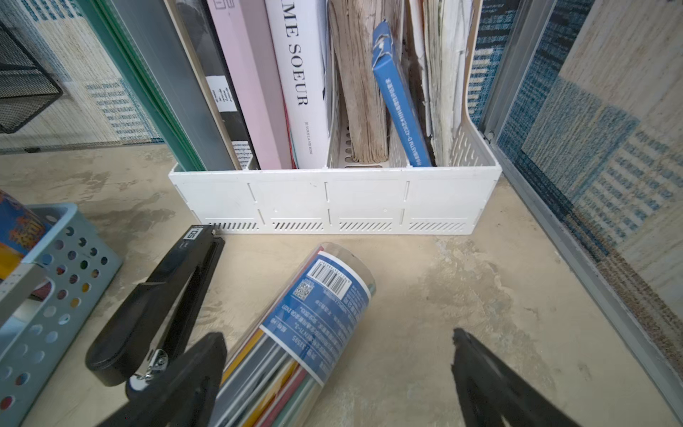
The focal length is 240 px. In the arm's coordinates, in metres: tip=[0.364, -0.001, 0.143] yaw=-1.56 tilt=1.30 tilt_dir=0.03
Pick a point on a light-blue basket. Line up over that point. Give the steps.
Light-blue basket: pixel (69, 258)
Going straight down, the gripper lands at: (349, 418)
Error right in the picture ≈ -0.264 m
Error up in the picture ≈ 0.102 m
Picture right, in the arm's axes = (cos(yaw), sin(yaw)) = (cos(-1.56), sin(-1.56)) = (0.011, -1.000)
Picture up, in the arm's axes = (-sin(yaw), cos(yaw)) = (1.000, 0.011)
Move = error right * picture right + error up * picture up = -0.264 * (0.011, -1.000) + 0.102 * (1.000, 0.011) = (0.099, 0.265) m
Target = tip + move = (0.364, -0.001) + (0.099, 0.265) = (0.463, 0.264) m
Length of the move = sqrt(0.099^2 + 0.265^2) = 0.283 m
Lined up before moving (within 0.02 m)? 0.283 >= 0.02, so no
